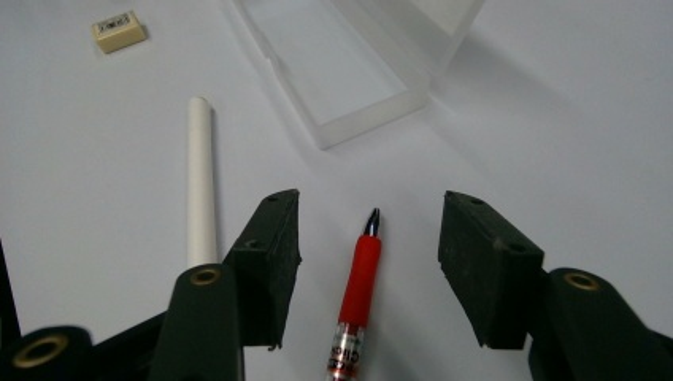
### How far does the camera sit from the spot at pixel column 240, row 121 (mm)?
210 mm

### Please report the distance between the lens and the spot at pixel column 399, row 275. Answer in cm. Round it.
15 cm

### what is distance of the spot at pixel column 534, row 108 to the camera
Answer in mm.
196 mm

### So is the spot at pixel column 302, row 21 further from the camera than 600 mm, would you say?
no

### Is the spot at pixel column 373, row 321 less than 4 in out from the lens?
no

